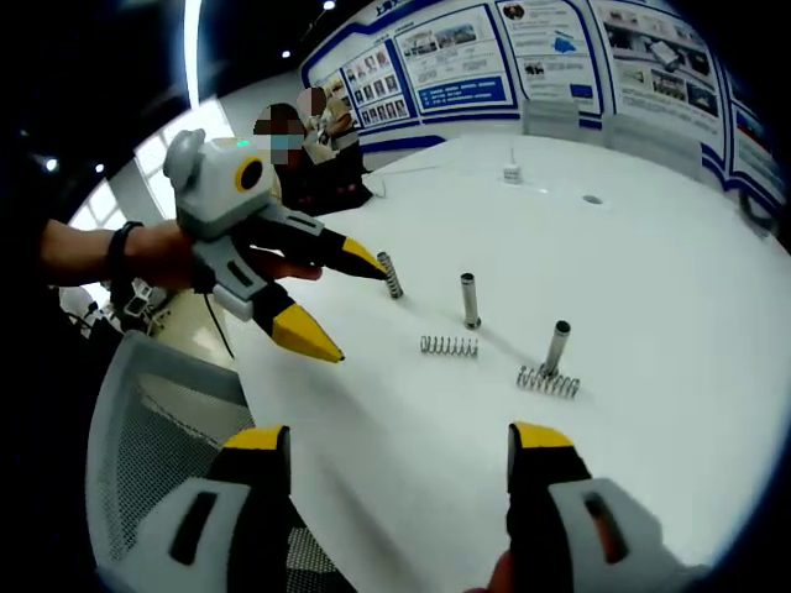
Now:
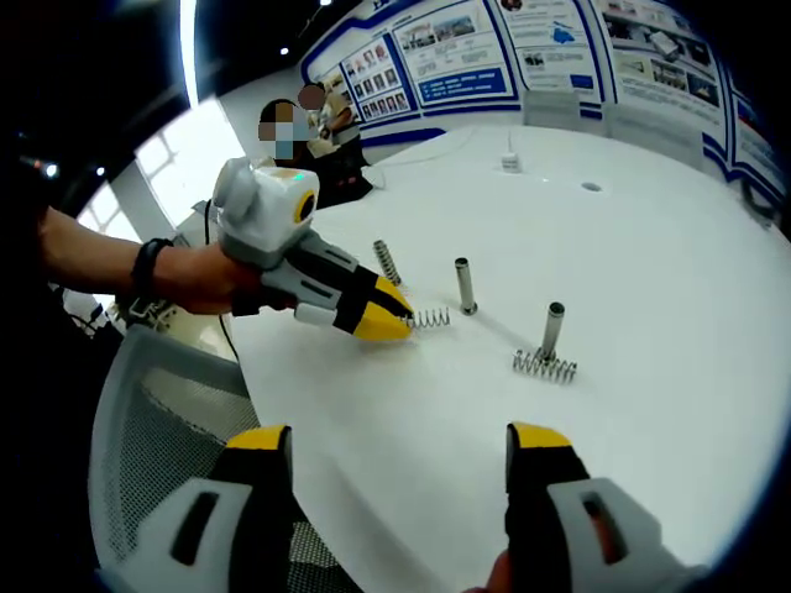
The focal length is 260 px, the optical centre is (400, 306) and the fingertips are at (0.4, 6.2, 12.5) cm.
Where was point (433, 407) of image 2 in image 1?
[435, 421]
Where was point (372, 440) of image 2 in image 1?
[373, 450]
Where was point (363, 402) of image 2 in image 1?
[365, 413]
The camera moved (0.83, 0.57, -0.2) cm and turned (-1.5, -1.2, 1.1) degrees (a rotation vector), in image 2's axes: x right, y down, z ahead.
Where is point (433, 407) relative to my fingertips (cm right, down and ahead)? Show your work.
In image 1: (435, 421)
Lens distortion: too large to triangulate
Depth by eye ≈ 18.8 cm
Right of the camera ≈ 2.5 cm
Down from the camera ≈ 7.8 cm
From the fingertips = (right, down, depth) - fingertips = (2.5, 7.8, 18.8) - (0.4, 6.2, 12.5) = (2.1, 1.6, 6.3) cm
If I closed now, would that point be between the fingertips? no
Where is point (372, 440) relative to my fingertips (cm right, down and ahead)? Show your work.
In image 1: (373, 450)
Lens distortion: too large to triangulate
Depth by eye ≈ 18.2 cm
Right of the camera ≈ -2.1 cm
Down from the camera ≈ 10.4 cm
From the fingertips = (right, down, depth) - fingertips = (-2.1, 10.4, 18.2) - (0.4, 6.2, 12.5) = (-2.5, 4.2, 5.7) cm
If I closed now, would that point be between the fingertips? no
